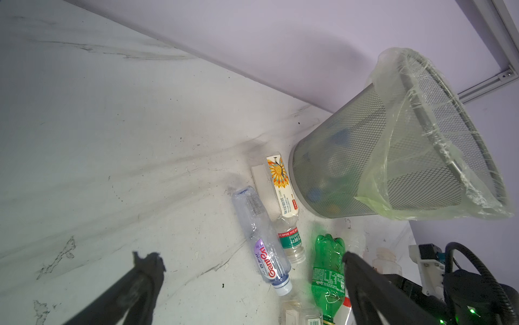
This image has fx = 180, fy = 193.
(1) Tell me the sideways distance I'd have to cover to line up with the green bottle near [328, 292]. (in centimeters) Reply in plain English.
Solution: With respect to the gripper tips, the lateral displacement of the green bottle near [328, 292] is 13.7 centimeters to the right.
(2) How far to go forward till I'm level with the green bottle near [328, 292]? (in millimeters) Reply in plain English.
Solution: Looking down the gripper's axis, the fingertips are behind the green bottle near [328, 292] by 137 millimeters.
